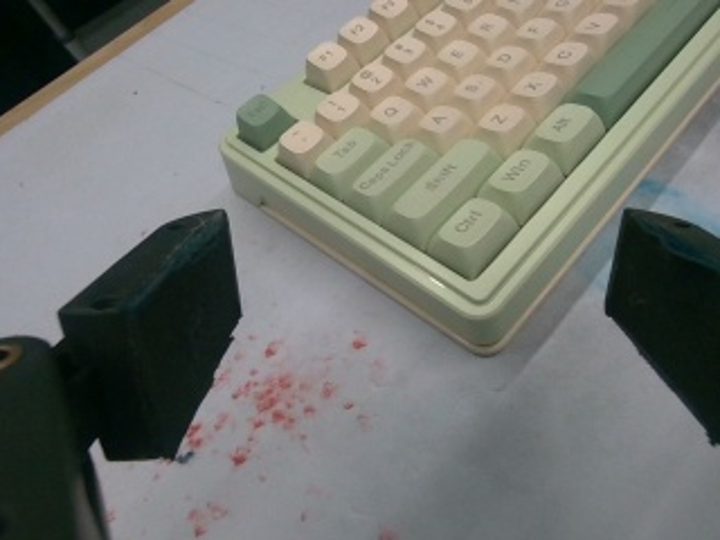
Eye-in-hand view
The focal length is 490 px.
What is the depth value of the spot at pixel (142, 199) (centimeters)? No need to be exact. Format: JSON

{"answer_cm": 26}

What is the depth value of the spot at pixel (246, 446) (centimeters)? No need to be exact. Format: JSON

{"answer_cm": 15}

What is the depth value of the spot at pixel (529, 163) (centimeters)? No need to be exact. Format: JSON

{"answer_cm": 14}

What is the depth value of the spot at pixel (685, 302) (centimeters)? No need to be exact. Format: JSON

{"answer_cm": 8}

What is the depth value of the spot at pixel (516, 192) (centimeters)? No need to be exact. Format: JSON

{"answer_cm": 14}

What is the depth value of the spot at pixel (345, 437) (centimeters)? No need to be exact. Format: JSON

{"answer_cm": 14}

